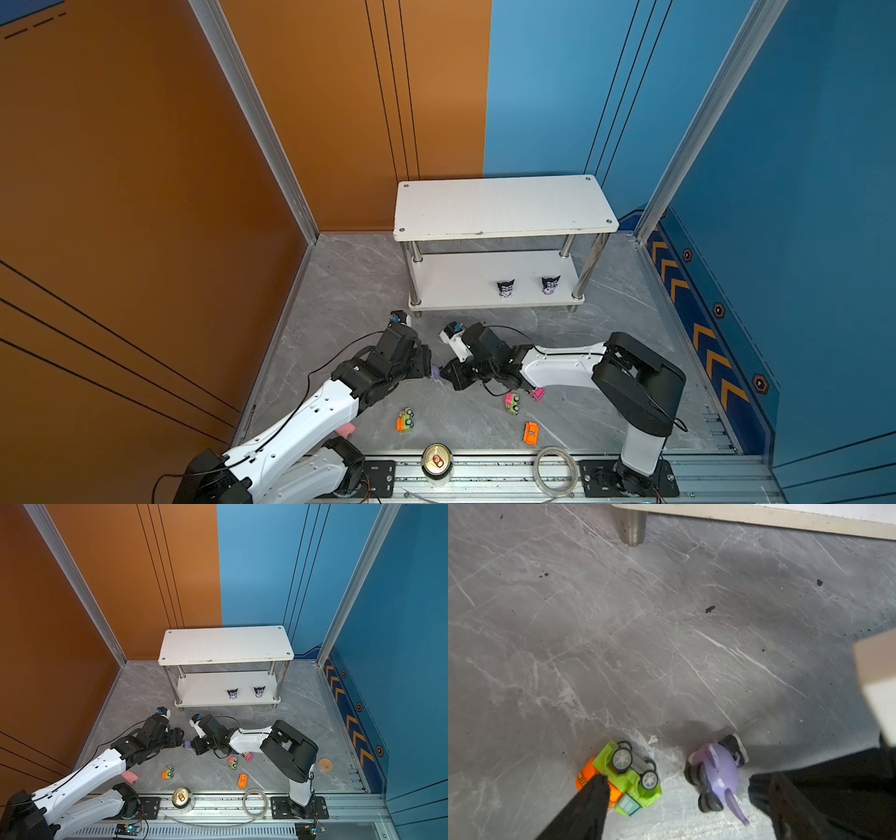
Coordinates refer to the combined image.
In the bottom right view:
Q: Is the overturned car located at <628, 776> found on the right side of the jaws from the camera's view? Reply YES or NO.
A: NO
Q: What's the forward offset of the overturned car located at <628, 776> from the fingertips along the tool axis? Tell me briefly.
A: Approximately 3.9 cm.
